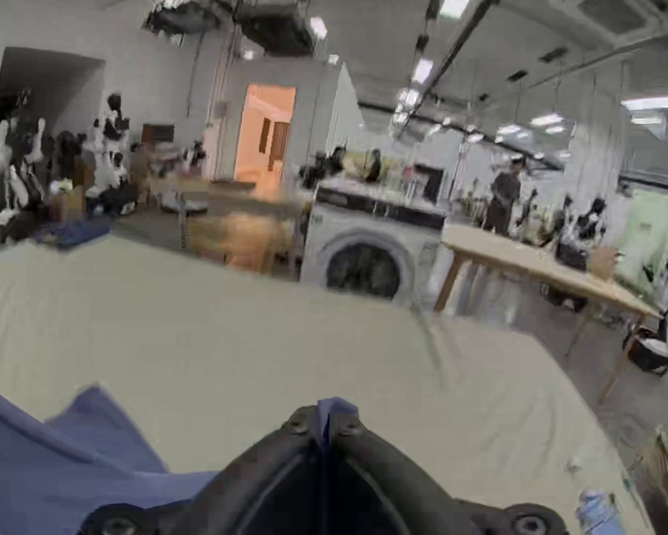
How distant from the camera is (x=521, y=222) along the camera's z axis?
5479 millimetres

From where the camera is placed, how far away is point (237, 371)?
49.9 cm

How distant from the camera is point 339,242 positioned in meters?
1.291

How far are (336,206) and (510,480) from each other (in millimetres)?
1124

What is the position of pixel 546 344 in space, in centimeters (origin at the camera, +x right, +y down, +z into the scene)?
(195.6, 67.2, 215.9)

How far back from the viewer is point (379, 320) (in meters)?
0.791

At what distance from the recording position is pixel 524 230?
5482 mm

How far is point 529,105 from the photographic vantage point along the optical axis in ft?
20.886

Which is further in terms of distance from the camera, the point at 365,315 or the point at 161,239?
the point at 161,239

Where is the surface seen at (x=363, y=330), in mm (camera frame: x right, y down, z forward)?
(76, 160, 727)

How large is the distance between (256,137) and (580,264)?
21.024ft

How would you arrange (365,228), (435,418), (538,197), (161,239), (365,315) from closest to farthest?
(435,418) < (365,315) < (365,228) < (161,239) < (538,197)

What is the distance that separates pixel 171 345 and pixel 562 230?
5.523m

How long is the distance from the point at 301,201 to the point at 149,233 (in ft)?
7.226

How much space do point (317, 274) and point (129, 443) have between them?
1113 mm

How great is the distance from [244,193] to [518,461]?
1461mm

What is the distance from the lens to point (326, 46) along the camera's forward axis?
23.709 feet

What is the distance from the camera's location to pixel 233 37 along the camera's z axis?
4.695 meters

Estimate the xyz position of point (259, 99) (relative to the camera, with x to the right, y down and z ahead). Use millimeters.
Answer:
(-1606, -3757, 5694)

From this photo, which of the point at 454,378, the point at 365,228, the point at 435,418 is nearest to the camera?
the point at 435,418

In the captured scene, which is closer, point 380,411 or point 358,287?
point 380,411

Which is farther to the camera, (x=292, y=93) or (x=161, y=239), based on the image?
(x=292, y=93)

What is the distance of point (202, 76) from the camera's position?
478.1 cm
